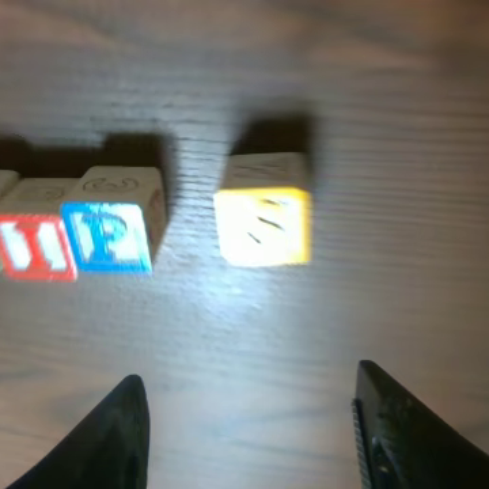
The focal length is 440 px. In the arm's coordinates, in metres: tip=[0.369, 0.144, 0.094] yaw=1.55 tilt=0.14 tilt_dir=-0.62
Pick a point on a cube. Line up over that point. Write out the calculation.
Cube: at (261, 197)
Where the gripper would land: (253, 236)
Error right in the image: about 0.002 m
Error up in the image: about 0.015 m
Image right, in the arm's axes = (cos(yaw), sin(yaw)) = (cos(1.55), sin(1.55)) = (0.021, 1.000)
Image up, in the arm's axes = (-sin(yaw), cos(yaw)) = (-1.000, 0.021)
Move = error right * image right + error up * image up = 0.002 * (0.021, 1.000) + 0.015 * (-1.000, 0.021) = (-0.015, 0.002) m
Goal = tip + move = (0.369, 0.144) + (-0.015, 0.002) = (0.354, 0.146) m
Distance to move = sqrt((-0.015)^2 + 0.002^2) = 0.015 m
Lined up before moving (within 0.02 m)? 0.015 < 0.02, so yes
